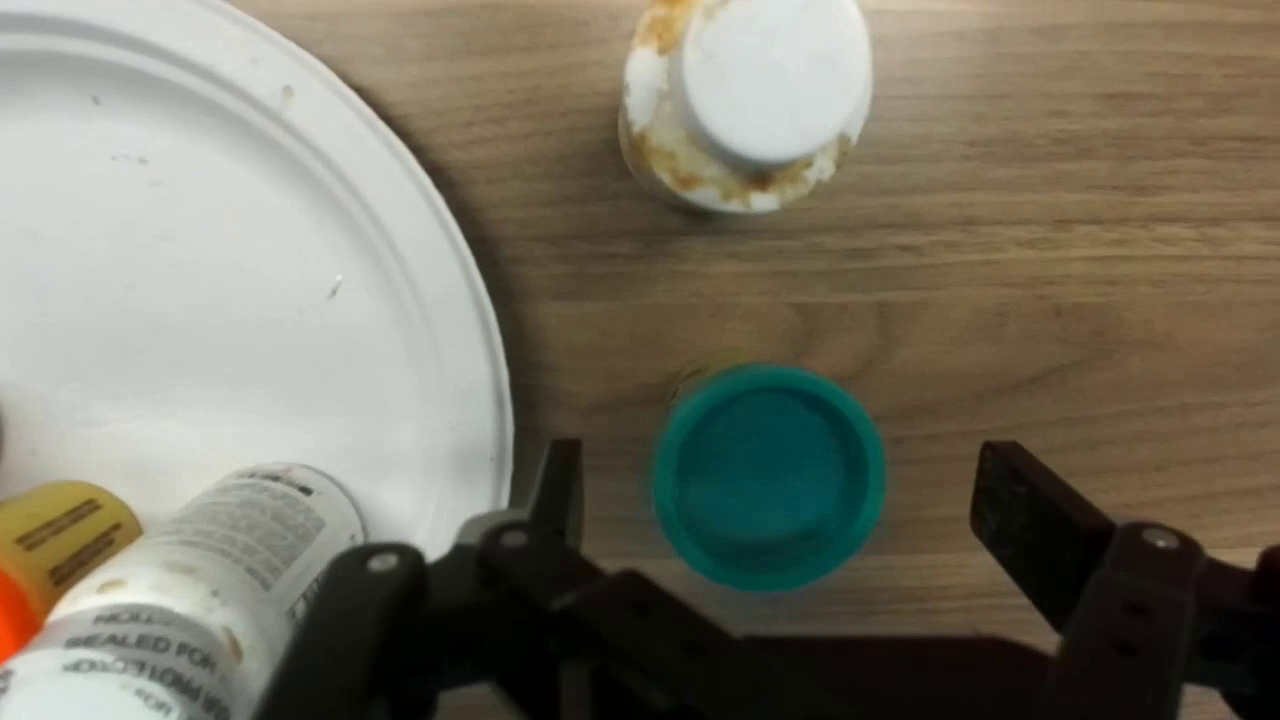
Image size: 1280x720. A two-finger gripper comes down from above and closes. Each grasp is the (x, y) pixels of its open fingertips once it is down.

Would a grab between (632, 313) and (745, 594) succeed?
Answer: Yes

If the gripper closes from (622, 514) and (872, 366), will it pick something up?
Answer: Yes

